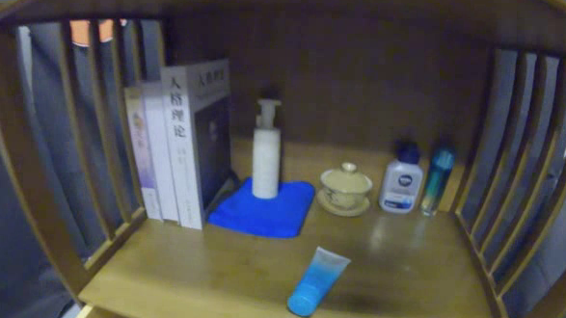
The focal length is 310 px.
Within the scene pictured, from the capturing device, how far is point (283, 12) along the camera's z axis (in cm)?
44.8

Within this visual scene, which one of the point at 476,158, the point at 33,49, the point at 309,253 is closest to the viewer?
the point at 309,253

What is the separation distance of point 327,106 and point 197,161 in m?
0.235

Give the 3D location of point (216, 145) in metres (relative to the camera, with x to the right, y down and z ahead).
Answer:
(-0.103, -0.025, 0.483)

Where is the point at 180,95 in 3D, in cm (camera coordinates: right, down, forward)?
(-12.4, -9.5, 36.8)

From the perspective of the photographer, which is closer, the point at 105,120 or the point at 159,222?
the point at 105,120

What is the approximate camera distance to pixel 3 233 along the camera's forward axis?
0.764 m

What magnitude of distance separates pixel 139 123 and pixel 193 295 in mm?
271

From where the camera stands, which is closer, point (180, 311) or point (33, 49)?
point (180, 311)

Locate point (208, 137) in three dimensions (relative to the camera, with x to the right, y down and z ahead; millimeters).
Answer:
(-107, -39, 448)

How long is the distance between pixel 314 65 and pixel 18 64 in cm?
41.1

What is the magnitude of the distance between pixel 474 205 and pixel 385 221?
166 millimetres

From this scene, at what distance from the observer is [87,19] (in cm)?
29.5

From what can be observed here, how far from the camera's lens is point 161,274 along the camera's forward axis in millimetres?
346

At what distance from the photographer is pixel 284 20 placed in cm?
45.4

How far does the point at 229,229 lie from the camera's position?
451 mm

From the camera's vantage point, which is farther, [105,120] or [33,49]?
[33,49]

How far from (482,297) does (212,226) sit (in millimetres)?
421

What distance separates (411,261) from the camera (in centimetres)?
39.3

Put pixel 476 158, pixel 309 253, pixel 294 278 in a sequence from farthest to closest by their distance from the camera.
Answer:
pixel 476 158 → pixel 309 253 → pixel 294 278

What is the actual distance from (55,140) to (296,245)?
1.037 metres

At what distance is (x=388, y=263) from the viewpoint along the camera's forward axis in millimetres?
388

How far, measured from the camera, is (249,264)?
14.92 inches
